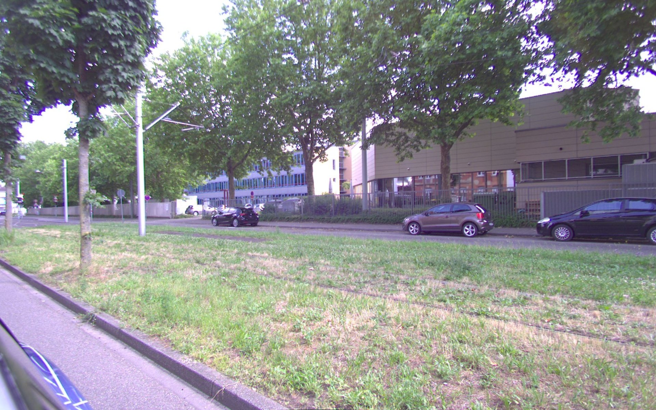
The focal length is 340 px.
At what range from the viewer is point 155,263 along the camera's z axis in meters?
8.32

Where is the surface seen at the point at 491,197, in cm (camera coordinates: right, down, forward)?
(1017, -34, 2061)

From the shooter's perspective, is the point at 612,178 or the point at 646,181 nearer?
the point at 646,181

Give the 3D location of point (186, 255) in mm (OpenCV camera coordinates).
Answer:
(-3923, 1437, 9799)

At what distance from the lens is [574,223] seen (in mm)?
11736

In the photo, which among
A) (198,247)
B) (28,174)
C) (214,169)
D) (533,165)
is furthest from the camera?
(28,174)

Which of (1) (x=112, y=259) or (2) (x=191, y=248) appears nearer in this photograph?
(1) (x=112, y=259)

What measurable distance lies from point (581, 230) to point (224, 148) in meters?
26.1

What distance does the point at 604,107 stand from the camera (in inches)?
511

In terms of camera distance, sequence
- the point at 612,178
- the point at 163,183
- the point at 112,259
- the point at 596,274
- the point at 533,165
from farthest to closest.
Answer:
the point at 163,183 → the point at 533,165 → the point at 612,178 → the point at 112,259 → the point at 596,274

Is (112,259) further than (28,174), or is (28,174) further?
(28,174)

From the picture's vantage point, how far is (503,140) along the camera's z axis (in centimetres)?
2400

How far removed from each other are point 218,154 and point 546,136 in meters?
30.2

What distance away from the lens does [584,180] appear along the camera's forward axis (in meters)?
17.6

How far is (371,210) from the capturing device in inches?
906

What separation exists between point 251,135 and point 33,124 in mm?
14959

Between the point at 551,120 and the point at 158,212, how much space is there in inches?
1617

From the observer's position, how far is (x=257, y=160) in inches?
1299

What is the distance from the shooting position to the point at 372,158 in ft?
104

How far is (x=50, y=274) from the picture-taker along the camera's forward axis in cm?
715

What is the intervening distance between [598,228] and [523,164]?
13.3 metres

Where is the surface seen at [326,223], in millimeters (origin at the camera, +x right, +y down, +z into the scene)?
(224, 1381, 24555)

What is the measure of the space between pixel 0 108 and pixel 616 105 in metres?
21.8
